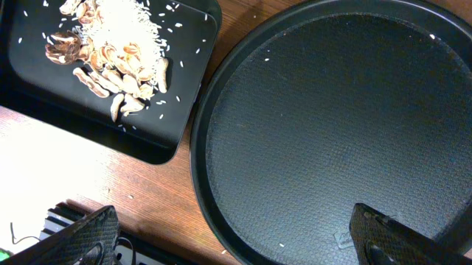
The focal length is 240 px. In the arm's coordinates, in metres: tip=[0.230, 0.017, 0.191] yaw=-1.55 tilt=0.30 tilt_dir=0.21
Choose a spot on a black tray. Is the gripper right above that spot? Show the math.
Black tray: at (43, 92)
Where the gripper would land: (245, 134)
Error right in the picture ≈ -0.257 m
Error up in the picture ≈ 0.048 m
Picture right, in the arm's axes = (cos(yaw), sin(yaw)) = (cos(-1.55), sin(-1.55)) = (0.021, -1.000)
Picture up, in the arm's axes = (-sin(yaw), cos(yaw)) = (1.000, 0.021)
Move = error right × picture right + error up × picture up = -0.257 × (0.021, -1.000) + 0.048 × (1.000, 0.021) = (0.043, 0.258) m
Goal = tip + move = (0.230, 0.017) + (0.043, 0.258) = (0.273, 0.275) m
Length of the move = √(0.043² + 0.258²) = 0.262 m
Lined up (within 0.02 m)? 0.262 ≥ 0.02, so no
